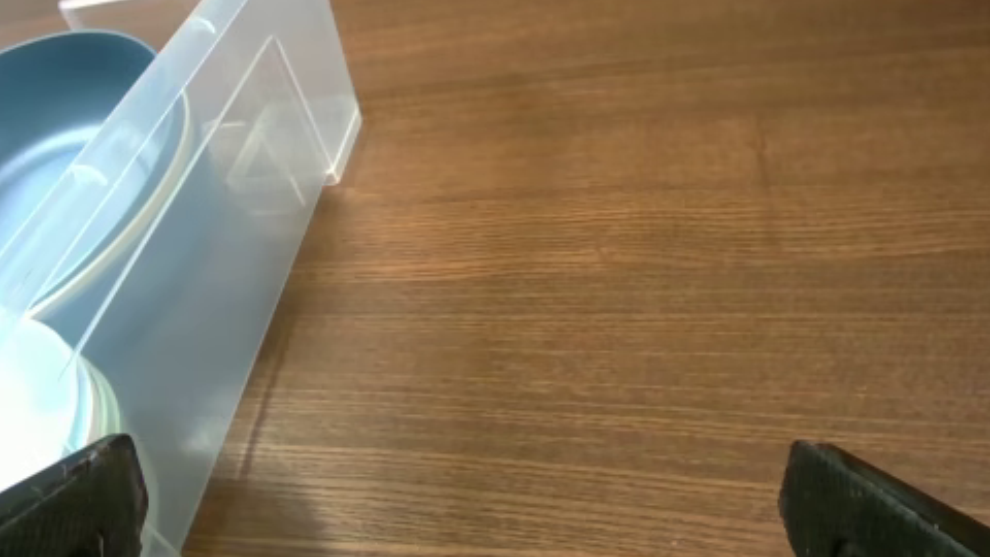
Q1. What lateral offset do the fingertips have to make up to be aligned with the container at x=219, y=102? No need to be exact. Answer in a sentence.
A1. Taken left-right from the claw, the container at x=219, y=102 is located 4 in left.

Q2. Tell me whether the jaws would still fall short of the container at x=219, y=102 once pushed 20 in along their axis. True or false?
A2. False.

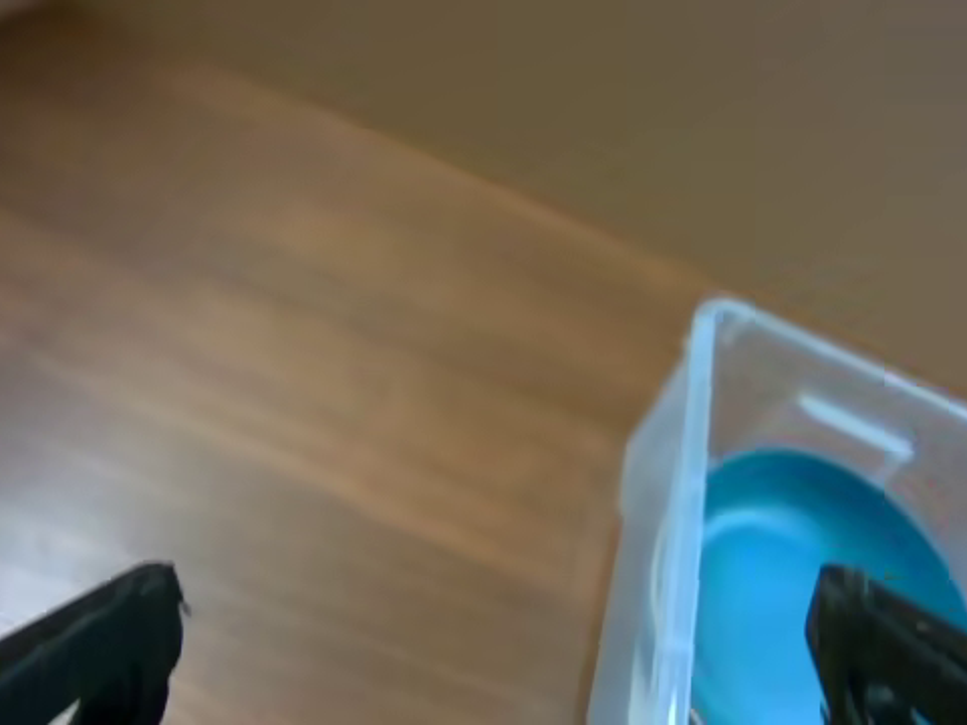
Q3. What lateral offset do the fingertips have to make up to be aligned with the container at x=669, y=528? No need to be exact. Answer in a sentence.
A3. Taken left-right from the claw, the container at x=669, y=528 is located 3 in right.

Q4. Tell me whether the jaws would still fall short of the blue bowl at x=800, y=554 once pushed 20 in along their axis. True or false?
A4. False.

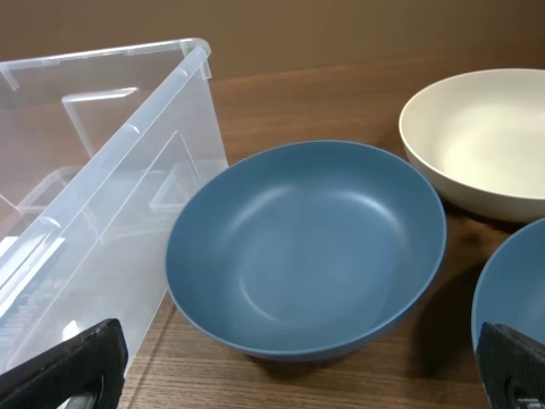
Q5. Tell me whether the jaws would still fall short of the dark blue bowl at x=305, y=243 once pushed 19 in along their axis. True or false?
A5. False.

